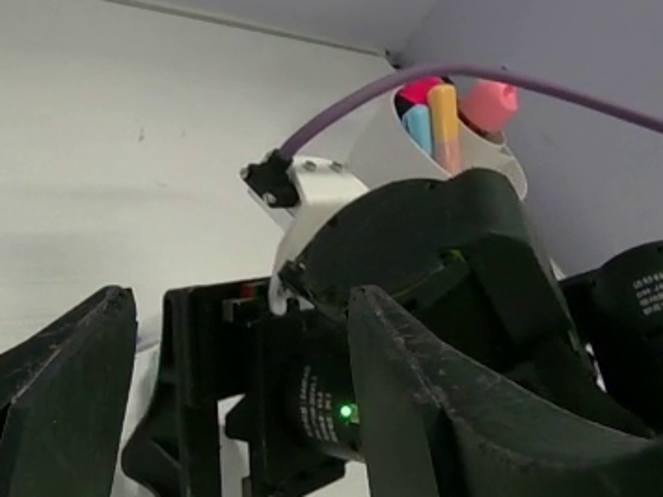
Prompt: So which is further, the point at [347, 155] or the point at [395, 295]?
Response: The point at [347, 155].

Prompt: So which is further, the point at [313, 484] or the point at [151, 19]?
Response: The point at [151, 19].

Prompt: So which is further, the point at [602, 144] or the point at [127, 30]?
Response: The point at [602, 144].

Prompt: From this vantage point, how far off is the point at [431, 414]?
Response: ~82 millimeters.

